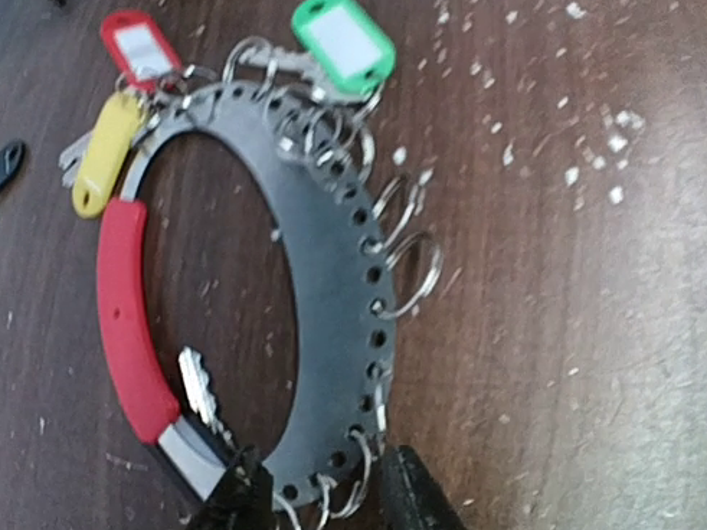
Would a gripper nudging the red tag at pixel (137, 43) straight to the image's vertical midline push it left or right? Right.
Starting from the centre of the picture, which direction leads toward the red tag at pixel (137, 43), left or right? Left.
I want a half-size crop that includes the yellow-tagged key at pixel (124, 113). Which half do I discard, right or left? Right.
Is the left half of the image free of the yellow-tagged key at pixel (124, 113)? No.
